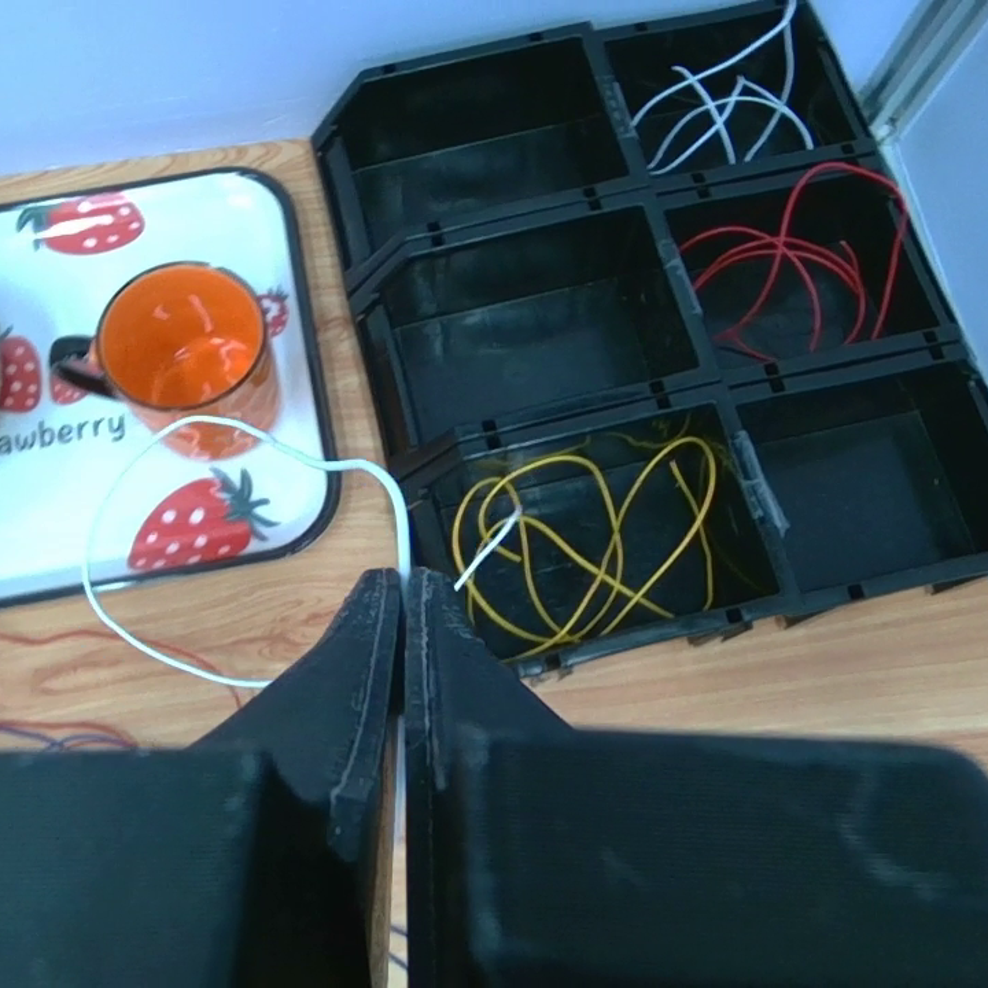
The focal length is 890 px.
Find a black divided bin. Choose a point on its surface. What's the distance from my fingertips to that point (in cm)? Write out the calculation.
Where the fingertips would meet: at (395, 593), depth ~ 14.9 cm
Black divided bin: at (700, 369), depth ~ 45.6 cm
Forward = object depth - fingertip depth = 45.6 - 14.9 = 30.7 cm
Right of the fingertips ~ 15.6 cm
Down from the fingertips ~ -8.0 cm
Distance = sqrt(forward**2 + right**2 + down**2) = sqrt(30.7**2 + 15.6**2 + (-8.0)**2) = 35.4 cm
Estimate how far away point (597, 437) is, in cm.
46.4
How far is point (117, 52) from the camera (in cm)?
51.6
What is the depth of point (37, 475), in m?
0.53
